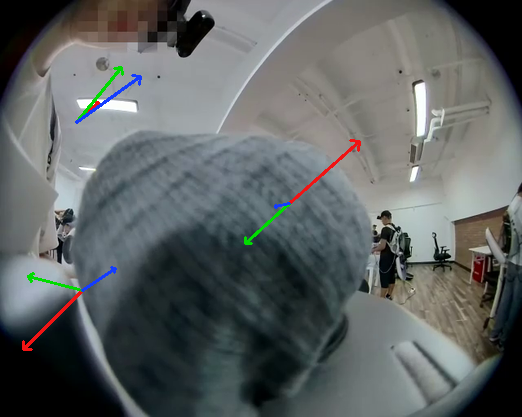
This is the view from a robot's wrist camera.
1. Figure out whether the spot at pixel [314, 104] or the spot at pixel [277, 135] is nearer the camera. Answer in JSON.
{"value": "spot at pixel [314, 104]"}
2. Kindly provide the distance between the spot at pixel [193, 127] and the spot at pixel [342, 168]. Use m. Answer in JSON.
{"value_m": 4.84}
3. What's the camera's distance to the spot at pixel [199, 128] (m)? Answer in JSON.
{"value_m": 2.35}
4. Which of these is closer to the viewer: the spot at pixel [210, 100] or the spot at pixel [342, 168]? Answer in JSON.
{"value": "spot at pixel [210, 100]"}
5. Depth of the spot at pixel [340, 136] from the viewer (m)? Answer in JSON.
{"value_m": 2.43}
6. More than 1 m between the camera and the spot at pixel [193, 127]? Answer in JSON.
{"value": true}
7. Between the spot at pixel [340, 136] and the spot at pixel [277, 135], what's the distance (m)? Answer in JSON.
{"value_m": 1.54}
